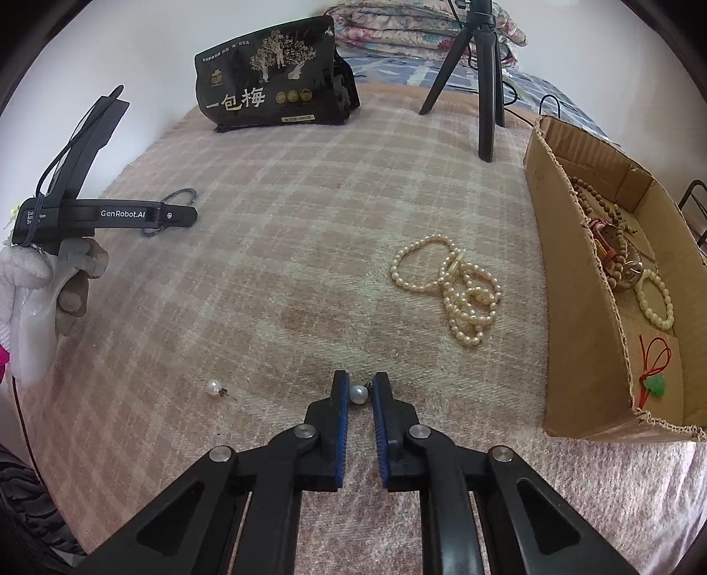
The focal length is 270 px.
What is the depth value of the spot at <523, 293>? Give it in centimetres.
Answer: 13.9 centimeters
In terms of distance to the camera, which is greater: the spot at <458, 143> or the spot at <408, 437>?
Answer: the spot at <458, 143>
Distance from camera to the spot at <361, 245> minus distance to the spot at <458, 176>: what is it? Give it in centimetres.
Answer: -3.5 centimeters
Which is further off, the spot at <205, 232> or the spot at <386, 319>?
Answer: the spot at <205, 232>
